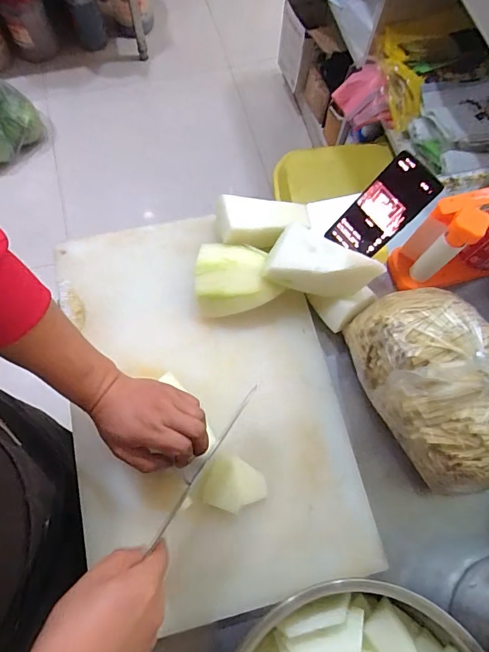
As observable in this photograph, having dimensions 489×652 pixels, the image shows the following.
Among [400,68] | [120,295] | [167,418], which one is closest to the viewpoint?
[167,418]

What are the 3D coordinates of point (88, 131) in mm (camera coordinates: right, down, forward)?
(-647, -807, 1729)

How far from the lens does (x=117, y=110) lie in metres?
1.719

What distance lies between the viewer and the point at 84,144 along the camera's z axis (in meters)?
1.751

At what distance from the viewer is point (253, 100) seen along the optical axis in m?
1.789

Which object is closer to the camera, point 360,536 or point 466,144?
point 360,536

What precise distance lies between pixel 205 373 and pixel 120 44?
5.705 feet

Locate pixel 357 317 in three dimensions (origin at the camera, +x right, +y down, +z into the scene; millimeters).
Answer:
(153, -11, 563)

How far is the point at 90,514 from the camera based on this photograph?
19.53 inches

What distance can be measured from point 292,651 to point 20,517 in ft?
0.983

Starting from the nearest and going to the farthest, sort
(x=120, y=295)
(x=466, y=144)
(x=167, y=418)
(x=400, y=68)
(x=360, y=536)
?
1. (x=167, y=418)
2. (x=360, y=536)
3. (x=120, y=295)
4. (x=466, y=144)
5. (x=400, y=68)

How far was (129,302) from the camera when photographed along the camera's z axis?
1.963 ft

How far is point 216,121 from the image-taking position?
5.851 feet

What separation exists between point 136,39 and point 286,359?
1.782 meters

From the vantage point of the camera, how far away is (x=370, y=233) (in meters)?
0.591

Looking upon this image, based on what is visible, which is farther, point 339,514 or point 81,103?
point 81,103

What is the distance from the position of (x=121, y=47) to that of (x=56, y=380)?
179.0 cm

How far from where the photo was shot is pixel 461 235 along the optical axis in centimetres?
50.4

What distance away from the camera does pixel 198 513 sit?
516 mm

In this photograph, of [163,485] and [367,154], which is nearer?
[163,485]

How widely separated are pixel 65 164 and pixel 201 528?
1719 mm

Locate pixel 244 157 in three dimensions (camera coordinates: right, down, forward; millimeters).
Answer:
(-1, -729, 1801)

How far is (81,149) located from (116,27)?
51.1 cm
